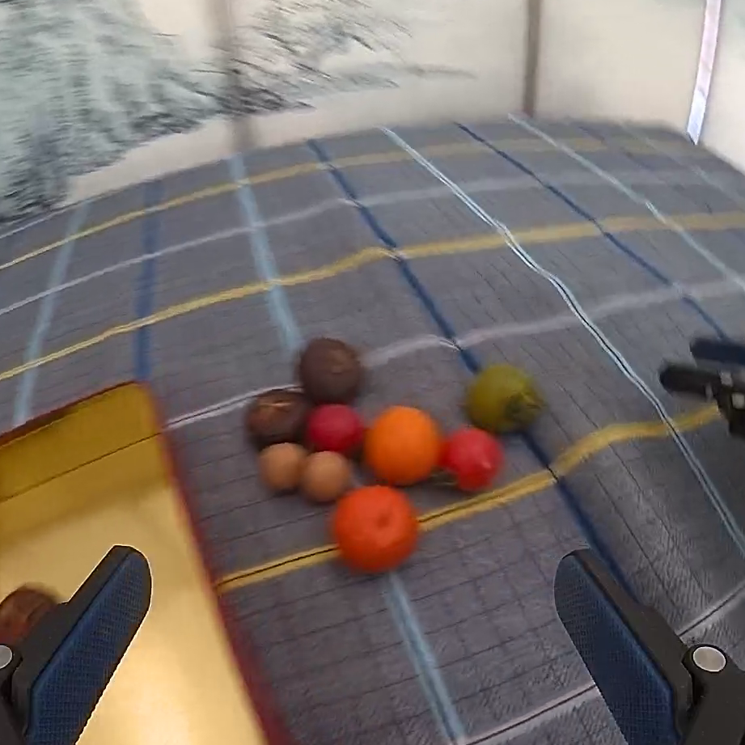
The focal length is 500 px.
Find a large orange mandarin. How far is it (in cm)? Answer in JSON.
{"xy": [405, 442], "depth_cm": 23.5}
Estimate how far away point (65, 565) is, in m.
0.230
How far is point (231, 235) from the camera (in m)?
0.430
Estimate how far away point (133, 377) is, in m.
0.317
